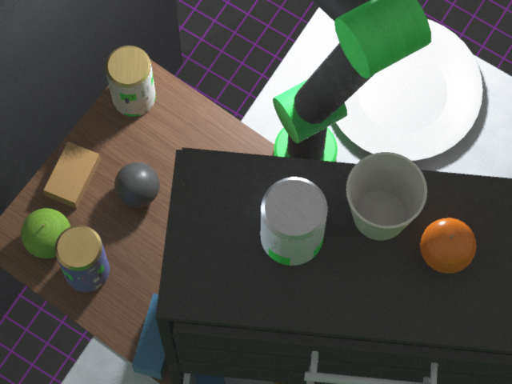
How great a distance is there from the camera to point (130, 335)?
7.203 ft

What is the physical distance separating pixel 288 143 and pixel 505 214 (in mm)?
492

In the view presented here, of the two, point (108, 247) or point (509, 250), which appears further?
point (108, 247)

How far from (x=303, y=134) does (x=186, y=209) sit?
1.053 ft

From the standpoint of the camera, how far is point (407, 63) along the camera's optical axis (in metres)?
2.332

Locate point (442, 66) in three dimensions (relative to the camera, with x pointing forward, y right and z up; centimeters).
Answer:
(232.9, 28.4, 19.1)

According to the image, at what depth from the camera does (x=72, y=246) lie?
6.926 ft

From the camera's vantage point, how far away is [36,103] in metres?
2.506

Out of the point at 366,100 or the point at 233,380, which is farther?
the point at 366,100

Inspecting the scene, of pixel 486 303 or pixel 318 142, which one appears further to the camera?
pixel 318 142

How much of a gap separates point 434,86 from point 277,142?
0.264 metres

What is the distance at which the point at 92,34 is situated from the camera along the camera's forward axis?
256.8cm

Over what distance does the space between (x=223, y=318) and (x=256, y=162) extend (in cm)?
19.6

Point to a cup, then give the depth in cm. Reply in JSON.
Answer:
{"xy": [385, 194], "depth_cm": 181.0}

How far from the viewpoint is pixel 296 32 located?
3.196 meters

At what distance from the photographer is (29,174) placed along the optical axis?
266.9 centimetres

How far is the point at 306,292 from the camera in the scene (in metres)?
1.775

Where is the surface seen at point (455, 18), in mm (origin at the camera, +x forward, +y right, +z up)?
(3207, 420, 365)
